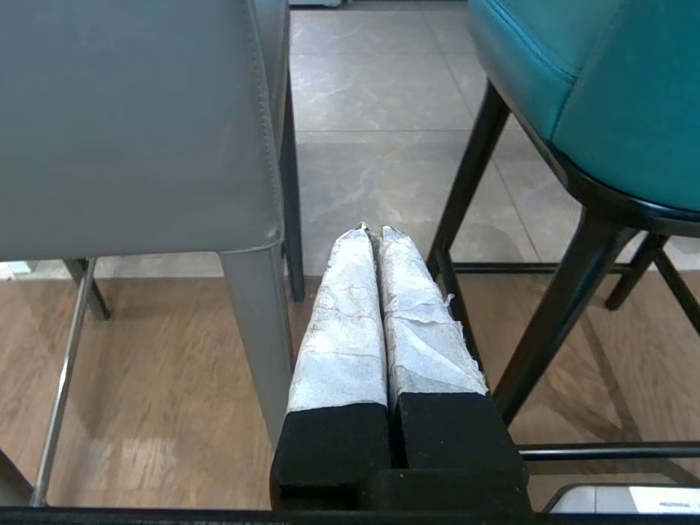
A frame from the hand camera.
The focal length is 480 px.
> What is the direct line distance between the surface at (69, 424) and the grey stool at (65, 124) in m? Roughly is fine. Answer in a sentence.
The distance from the surface at (69, 424) to the grey stool at (65, 124) is 0.71 m.
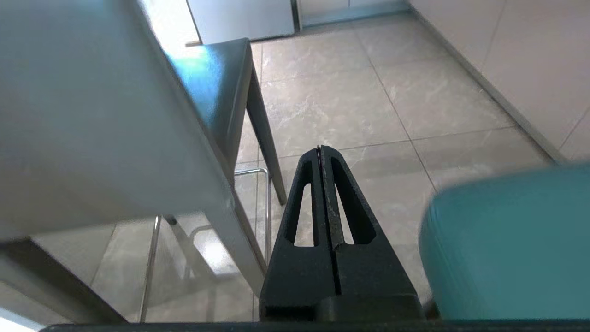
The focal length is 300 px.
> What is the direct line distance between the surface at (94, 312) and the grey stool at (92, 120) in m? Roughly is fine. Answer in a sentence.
The distance from the surface at (94, 312) to the grey stool at (92, 120) is 0.48 m.
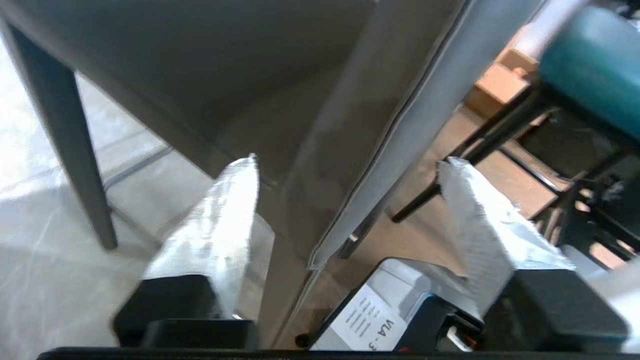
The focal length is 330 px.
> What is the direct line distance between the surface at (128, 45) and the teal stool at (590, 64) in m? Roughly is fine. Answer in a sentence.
The distance from the surface at (128, 45) to the teal stool at (590, 64) is 0.71 m.
